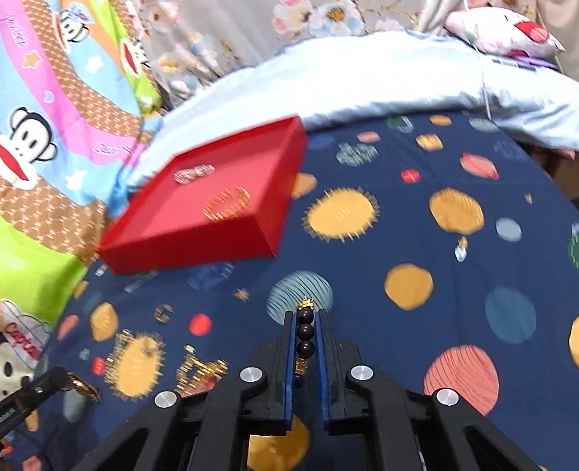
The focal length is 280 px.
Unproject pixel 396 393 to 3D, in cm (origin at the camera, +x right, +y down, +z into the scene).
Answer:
(2.9, 4.3, 6.3)

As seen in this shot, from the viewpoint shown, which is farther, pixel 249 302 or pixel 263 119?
pixel 263 119

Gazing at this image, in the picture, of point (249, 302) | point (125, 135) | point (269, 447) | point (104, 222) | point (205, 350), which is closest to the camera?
point (269, 447)

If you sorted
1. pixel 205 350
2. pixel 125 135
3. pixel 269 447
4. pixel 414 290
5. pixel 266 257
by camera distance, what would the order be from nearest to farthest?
pixel 269 447, pixel 414 290, pixel 205 350, pixel 266 257, pixel 125 135

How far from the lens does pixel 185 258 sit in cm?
26.3

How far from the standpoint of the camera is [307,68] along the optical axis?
76.5 cm

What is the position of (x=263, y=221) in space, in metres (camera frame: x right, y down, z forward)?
(-0.021, -0.012, 0.223)

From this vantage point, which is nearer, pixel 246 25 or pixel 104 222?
pixel 104 222

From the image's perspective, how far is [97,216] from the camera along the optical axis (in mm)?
436

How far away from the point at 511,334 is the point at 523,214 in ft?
0.406

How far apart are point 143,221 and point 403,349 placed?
0.381m

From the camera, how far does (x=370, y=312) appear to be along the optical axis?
0.173 metres

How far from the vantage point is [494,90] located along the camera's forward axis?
1.078 feet

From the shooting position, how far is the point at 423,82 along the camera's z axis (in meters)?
0.413

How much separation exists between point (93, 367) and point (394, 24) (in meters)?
1.347

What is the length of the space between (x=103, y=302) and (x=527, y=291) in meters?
0.431

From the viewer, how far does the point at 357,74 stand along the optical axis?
55.6cm

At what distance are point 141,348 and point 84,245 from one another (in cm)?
31.5

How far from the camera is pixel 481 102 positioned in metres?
0.343

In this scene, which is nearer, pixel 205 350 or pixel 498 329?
pixel 498 329

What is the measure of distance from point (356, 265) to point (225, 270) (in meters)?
0.119

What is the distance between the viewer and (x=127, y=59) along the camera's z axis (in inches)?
30.26

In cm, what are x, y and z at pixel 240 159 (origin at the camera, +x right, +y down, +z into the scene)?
(-8.2, -12.5, 44.0)
